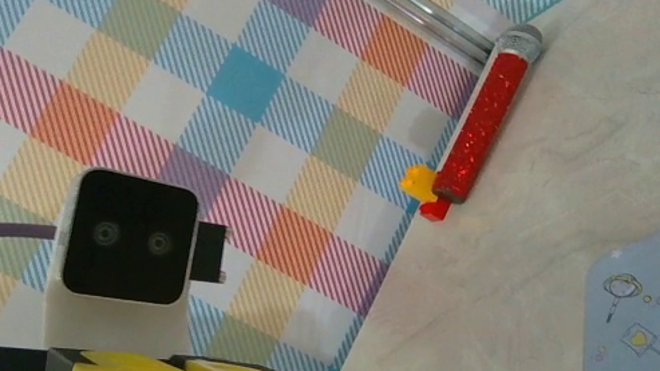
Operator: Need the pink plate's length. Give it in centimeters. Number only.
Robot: Not in frame
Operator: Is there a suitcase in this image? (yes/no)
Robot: No
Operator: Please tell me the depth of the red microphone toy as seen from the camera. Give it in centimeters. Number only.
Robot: 61.0
